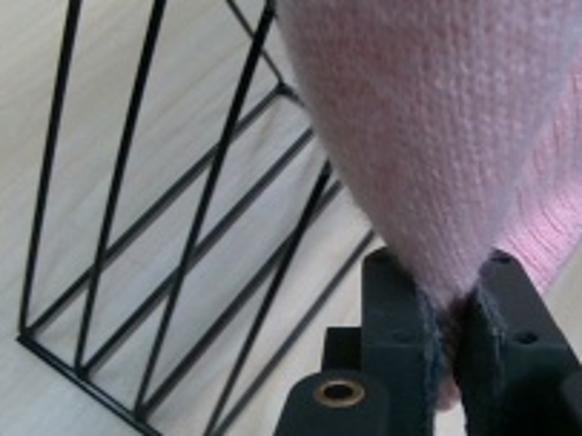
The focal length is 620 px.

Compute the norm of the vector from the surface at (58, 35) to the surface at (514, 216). 33 centimetres.
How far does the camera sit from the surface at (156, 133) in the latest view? 35 centimetres.
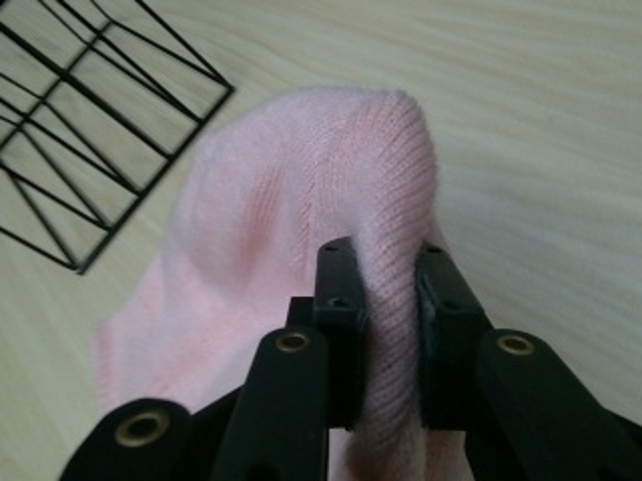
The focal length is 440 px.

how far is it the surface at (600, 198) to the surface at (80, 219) 31 centimetres.
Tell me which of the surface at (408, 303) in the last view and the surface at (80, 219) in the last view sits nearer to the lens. The surface at (408, 303) in the last view.
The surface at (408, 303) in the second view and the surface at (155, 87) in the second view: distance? 31 centimetres.
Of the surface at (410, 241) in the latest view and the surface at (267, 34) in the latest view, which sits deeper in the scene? The surface at (267, 34) in the latest view.
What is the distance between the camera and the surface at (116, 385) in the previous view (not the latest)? 28 centimetres.
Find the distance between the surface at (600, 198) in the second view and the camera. 18 centimetres.
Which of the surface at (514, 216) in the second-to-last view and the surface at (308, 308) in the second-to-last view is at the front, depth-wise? The surface at (514, 216) in the second-to-last view.
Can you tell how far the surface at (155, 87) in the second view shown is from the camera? 33 centimetres.
